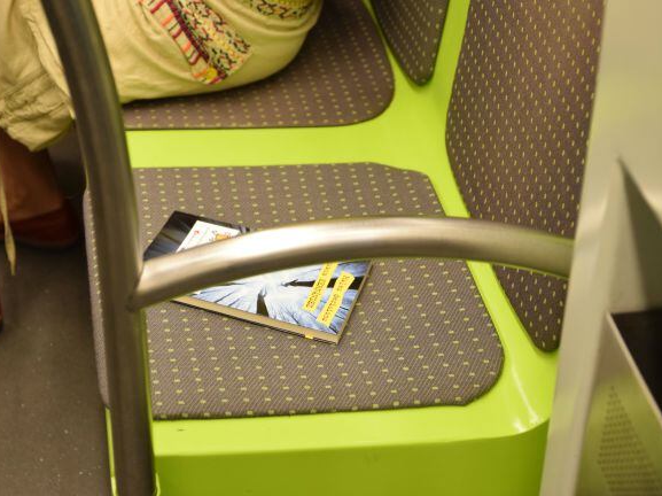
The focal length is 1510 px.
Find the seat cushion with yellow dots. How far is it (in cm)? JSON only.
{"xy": [300, 373], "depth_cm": 144.6}
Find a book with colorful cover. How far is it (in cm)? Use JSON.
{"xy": [270, 292], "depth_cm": 152.1}
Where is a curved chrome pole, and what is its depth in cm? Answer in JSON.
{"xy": [349, 248], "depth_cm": 119.1}
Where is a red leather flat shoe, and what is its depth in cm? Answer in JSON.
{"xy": [34, 230], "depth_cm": 207.4}
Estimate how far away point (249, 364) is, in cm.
145.1
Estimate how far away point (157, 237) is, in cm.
158.7
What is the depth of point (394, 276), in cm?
154.4
